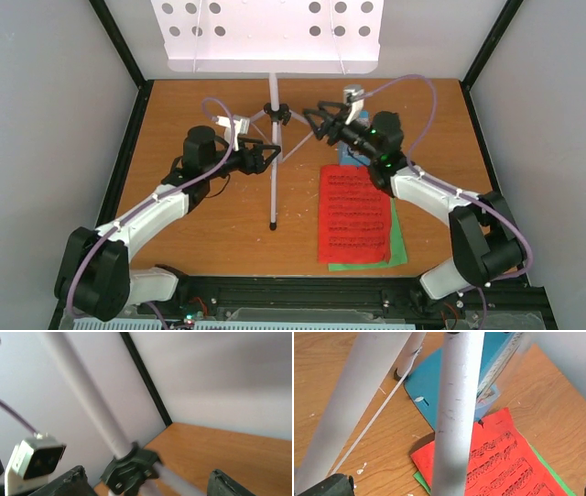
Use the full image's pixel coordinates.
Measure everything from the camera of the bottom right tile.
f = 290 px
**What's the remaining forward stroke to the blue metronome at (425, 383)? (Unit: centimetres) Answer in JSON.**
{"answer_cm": 27.6}

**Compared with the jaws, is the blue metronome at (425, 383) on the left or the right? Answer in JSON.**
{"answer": "left"}

